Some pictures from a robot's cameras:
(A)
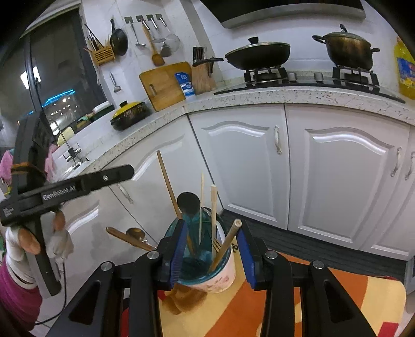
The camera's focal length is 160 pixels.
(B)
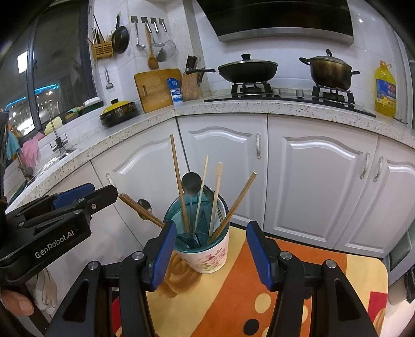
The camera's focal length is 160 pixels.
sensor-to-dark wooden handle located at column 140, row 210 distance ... 22.0 centimetres
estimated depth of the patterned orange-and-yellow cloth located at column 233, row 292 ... 25.5 centimetres
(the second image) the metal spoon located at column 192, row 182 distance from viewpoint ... 29.5 centimetres
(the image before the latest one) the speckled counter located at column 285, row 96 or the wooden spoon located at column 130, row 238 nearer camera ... the wooden spoon
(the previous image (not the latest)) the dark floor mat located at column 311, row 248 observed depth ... 65.5 centimetres
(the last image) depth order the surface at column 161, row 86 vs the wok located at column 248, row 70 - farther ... the surface at column 161, row 86
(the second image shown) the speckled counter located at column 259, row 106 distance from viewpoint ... 48.9 centimetres
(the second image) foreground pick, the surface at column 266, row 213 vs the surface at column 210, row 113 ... the surface at column 210, row 113
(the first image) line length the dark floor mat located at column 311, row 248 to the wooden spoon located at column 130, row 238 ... 83.3 centimetres
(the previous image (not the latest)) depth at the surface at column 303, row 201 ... 59.6 centimetres
